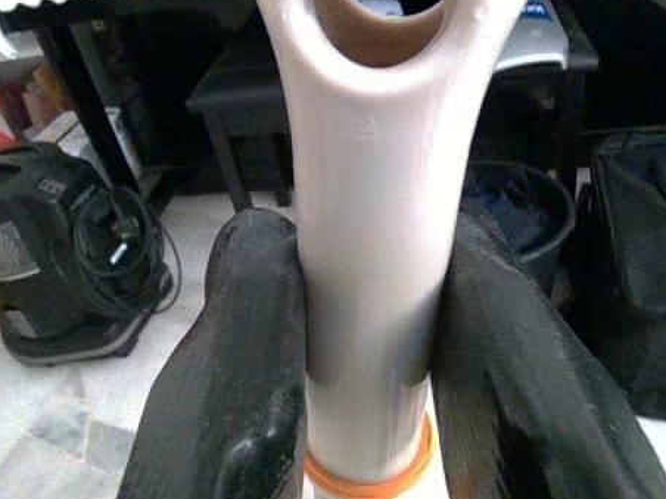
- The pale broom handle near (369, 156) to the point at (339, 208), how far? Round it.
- 1 cm or so.
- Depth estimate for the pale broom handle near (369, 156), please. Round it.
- Its depth is about 7 cm.
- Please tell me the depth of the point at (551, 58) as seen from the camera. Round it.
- 90 cm from the camera.
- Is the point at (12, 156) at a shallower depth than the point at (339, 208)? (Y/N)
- N
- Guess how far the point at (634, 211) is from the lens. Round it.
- Roughly 98 cm from the viewpoint.
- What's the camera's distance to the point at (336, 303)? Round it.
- I'd say 8 cm.
